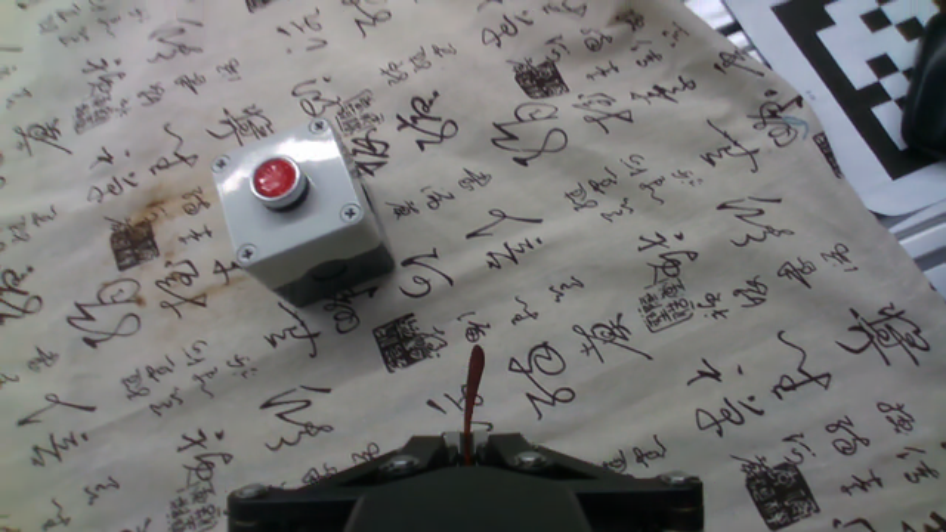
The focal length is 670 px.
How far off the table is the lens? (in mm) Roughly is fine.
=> Roughly 404 millimeters.
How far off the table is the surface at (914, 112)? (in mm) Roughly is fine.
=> Roughly 17 millimeters.
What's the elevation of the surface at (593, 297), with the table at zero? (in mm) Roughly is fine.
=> Roughly 0 millimeters.
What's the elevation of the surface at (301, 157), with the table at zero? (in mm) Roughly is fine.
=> Roughly 80 millimeters.
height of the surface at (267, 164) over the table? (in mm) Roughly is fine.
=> Roughly 92 millimeters.
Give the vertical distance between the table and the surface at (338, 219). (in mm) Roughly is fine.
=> Roughly 80 millimeters.
